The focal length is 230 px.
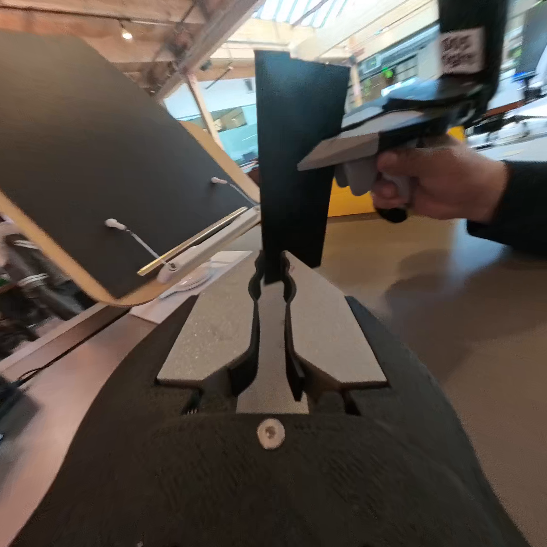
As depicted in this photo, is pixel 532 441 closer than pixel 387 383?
No

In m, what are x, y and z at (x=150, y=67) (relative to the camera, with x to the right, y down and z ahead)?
(-2.646, -4.446, 4.950)

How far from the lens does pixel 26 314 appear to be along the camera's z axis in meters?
2.49

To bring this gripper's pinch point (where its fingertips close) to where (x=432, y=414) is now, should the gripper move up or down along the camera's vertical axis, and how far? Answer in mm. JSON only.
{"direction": "down", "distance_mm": 49}

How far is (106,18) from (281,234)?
5839 mm

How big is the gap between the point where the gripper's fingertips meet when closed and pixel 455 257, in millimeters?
239

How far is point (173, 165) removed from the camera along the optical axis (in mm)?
370

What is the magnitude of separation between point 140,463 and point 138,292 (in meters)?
0.26

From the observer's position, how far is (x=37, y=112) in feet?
0.97

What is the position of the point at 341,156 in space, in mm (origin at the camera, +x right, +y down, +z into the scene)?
(55, -94, 184)

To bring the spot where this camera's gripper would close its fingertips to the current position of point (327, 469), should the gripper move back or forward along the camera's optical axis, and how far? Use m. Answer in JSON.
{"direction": "back", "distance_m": 0.108}

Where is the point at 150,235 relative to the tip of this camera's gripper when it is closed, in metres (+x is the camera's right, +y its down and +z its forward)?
(-0.159, -0.034, 0.144)

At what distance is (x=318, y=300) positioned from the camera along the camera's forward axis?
0.304 feet

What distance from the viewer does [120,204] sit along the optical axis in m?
0.29

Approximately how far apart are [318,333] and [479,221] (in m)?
0.28

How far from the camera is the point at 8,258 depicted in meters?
1.26

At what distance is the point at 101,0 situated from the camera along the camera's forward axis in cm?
307.7

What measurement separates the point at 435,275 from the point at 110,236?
0.37 metres

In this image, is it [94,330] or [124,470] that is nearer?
[124,470]

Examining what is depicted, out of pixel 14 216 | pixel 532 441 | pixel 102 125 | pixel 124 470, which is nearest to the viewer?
pixel 124 470

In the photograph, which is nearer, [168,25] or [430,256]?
[430,256]

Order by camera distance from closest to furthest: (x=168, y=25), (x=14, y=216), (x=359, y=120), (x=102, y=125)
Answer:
(x=359, y=120)
(x=14, y=216)
(x=102, y=125)
(x=168, y=25)

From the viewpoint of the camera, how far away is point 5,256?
4.105 feet

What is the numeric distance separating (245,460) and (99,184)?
36.1 cm

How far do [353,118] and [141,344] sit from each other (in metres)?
0.24

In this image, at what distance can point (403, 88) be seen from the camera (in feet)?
0.71

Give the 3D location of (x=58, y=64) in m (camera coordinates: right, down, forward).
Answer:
(-0.336, -0.326, 0.359)
